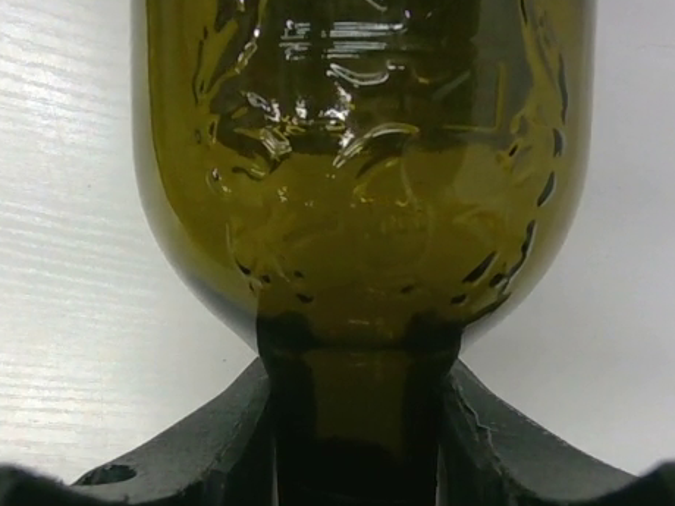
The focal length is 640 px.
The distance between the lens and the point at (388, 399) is 11cm.
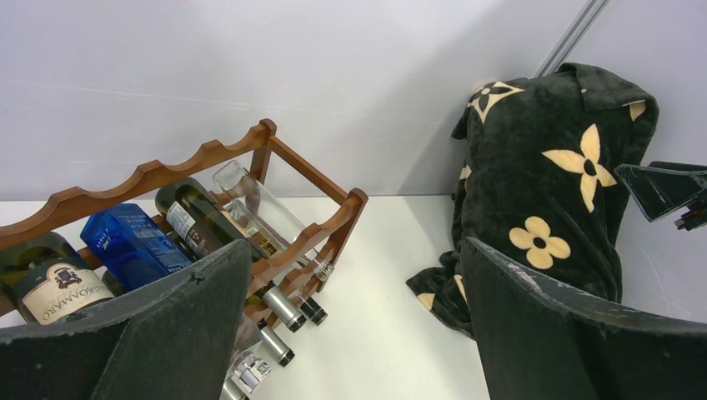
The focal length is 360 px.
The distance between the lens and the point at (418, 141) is 94cm.
